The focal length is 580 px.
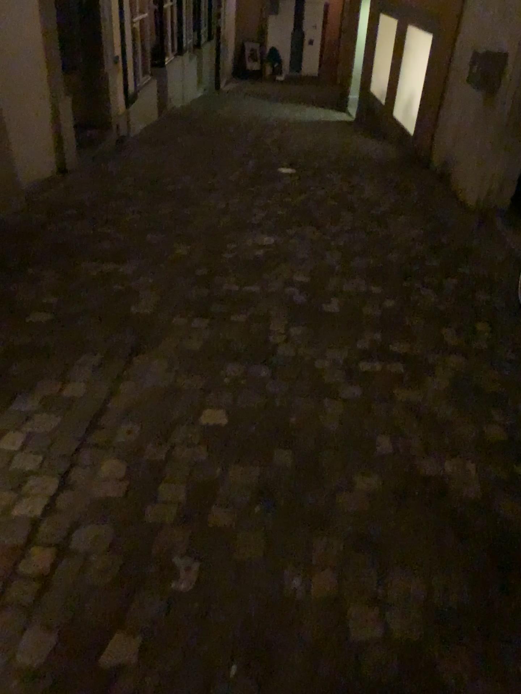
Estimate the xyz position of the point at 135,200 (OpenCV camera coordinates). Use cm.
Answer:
(-94, -105, 438)

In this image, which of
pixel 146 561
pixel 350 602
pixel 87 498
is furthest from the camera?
pixel 87 498

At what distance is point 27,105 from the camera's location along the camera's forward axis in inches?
157

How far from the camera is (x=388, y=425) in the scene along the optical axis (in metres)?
2.05

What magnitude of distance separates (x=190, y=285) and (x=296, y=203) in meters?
1.88

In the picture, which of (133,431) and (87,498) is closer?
(87,498)

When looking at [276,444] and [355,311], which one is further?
[355,311]

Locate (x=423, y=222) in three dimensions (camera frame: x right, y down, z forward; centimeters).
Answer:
(125, -89, 442)

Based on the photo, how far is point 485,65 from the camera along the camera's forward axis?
14.5 ft

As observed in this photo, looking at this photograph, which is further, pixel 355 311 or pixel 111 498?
pixel 355 311

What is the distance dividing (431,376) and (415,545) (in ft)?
3.11

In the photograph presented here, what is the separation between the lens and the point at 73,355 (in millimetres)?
2361

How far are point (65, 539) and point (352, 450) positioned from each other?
92 cm

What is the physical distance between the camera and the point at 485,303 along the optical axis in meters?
3.08

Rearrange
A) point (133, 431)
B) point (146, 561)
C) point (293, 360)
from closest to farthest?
point (146, 561) → point (133, 431) → point (293, 360)

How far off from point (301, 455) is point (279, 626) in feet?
2.03

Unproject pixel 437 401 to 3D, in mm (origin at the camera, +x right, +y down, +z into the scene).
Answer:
(673, 234, 2197)

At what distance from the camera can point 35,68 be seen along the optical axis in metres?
4.16

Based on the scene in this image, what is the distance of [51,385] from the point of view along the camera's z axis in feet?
7.10

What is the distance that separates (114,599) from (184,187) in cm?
397

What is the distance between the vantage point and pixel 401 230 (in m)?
4.21

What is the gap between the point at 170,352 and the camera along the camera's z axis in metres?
2.44

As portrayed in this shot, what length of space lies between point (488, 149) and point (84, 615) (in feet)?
14.3
